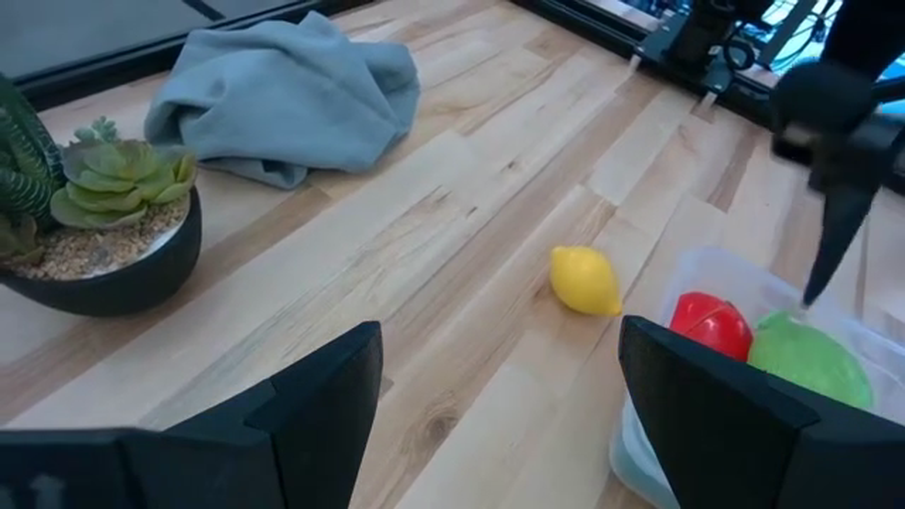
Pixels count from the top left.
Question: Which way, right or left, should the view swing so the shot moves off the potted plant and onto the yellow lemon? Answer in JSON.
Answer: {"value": "right"}

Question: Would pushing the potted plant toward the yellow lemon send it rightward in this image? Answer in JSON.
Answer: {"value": "yes"}

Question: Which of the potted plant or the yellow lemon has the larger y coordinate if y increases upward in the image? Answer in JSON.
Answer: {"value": "the potted plant"}

